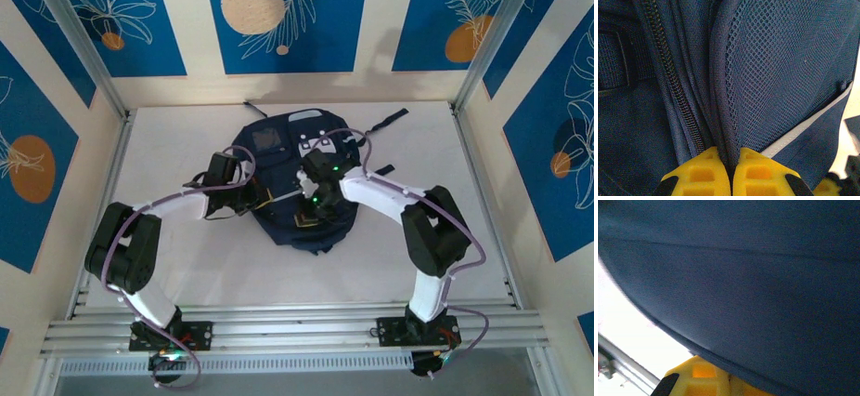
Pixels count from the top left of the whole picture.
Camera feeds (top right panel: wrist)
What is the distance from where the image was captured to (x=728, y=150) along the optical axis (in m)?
0.081

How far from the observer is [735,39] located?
0.071 meters

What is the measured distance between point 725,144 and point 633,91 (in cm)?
7.7

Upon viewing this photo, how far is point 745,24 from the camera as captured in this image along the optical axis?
0.074 meters

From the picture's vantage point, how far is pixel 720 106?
0.075 metres

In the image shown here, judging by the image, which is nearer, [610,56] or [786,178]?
[786,178]

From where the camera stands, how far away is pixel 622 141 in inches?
4.34

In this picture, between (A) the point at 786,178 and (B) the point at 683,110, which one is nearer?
(A) the point at 786,178

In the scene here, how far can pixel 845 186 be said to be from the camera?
0.144 m

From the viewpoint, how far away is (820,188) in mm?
151

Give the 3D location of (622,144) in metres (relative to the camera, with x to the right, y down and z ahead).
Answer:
(-0.074, 0.032, 0.110)

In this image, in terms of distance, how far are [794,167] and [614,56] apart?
0.532 feet

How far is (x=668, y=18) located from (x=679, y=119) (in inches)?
2.26

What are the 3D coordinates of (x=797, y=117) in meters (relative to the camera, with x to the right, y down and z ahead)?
(0.056, 0.017, 0.133)

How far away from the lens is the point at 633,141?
0.114 m

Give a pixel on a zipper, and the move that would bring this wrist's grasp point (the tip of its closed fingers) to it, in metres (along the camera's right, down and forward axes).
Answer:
[671, 94], offset (-0.035, -0.037, 0.000)

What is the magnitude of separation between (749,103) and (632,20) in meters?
0.091

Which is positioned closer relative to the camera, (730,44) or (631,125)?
(730,44)
